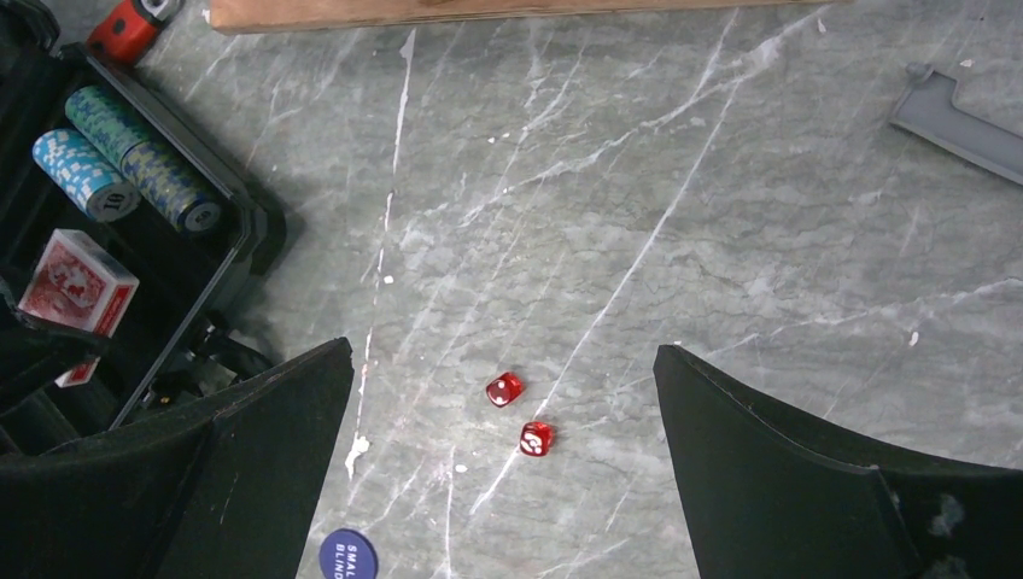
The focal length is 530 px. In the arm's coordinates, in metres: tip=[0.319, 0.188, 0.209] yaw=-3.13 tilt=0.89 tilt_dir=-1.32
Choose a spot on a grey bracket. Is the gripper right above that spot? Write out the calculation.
Grey bracket: at (928, 115)
Spot straight below the gripper: (598, 313)
Gap right in the image ≈ 0.182 m
Gap up in the image ≈ 0.113 m
Image right, in the arm's axes = (cos(yaw), sin(yaw)) = (cos(-3.13), sin(-3.13)) = (-1.000, -0.012)
Image up, in the arm's axes = (-sin(yaw), cos(yaw)) = (0.012, -1.000)
Move = gap right × image right + gap up × image up = 0.182 × (-1.000, -0.012) + 0.113 × (0.012, -1.000) = (-0.181, -0.115) m
Target = tip + move = (0.319, 0.188) + (-0.181, -0.115) = (0.138, 0.073) m
Distance to move = √((-0.181)² + (-0.115)²) = 0.214 m
Lined up (within 0.02 m)? 0.214 ≥ 0.02, so no
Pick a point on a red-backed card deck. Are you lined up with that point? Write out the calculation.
Red-backed card deck: at (80, 292)
Spot straight below the gripper: (598, 313)
Gap right in the image ≈ -0.344 m
Gap up in the image ≈ 0.012 m
Image right, in the arm's axes = (cos(yaw), sin(yaw)) = (cos(-3.13), sin(-3.13)) = (-1.000, -0.012)
Image up, in the arm's axes = (-sin(yaw), cos(yaw)) = (0.012, -1.000)
Move = gap right × image right + gap up × image up = -0.344 × (-1.000, -0.012) + 0.012 × (0.012, -1.000) = (0.344, -0.008) m
Target = tip + move = (0.319, 0.188) + (0.344, -0.008) = (0.663, 0.180) m
Distance to move = √(0.344² + (-0.008)²) = 0.344 m
Lined up (within 0.02 m)? 0.344 ≥ 0.02, so no
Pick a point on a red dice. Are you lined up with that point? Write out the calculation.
Red dice: at (538, 433)
Spot straight below the gripper: (598, 313)
Gap right in the image ≈ -0.036 m
Gap up in the image ≈ -0.078 m
Image right, in the arm's axes = (cos(yaw), sin(yaw)) = (cos(-3.13), sin(-3.13)) = (-1.000, -0.012)
Image up, in the arm's axes = (-sin(yaw), cos(yaw)) = (0.012, -1.000)
Move = gap right × image right + gap up × image up = -0.036 × (-1.000, -0.012) + (-0.078) × (0.012, -1.000) = (0.035, 0.078) m
Target = tip + move = (0.319, 0.188) + (0.035, 0.078) = (0.354, 0.266) m
Distance to move = √(0.035² + 0.078²) = 0.085 m
Lined up (within 0.02 m)? 0.085 ≥ 0.02, so no
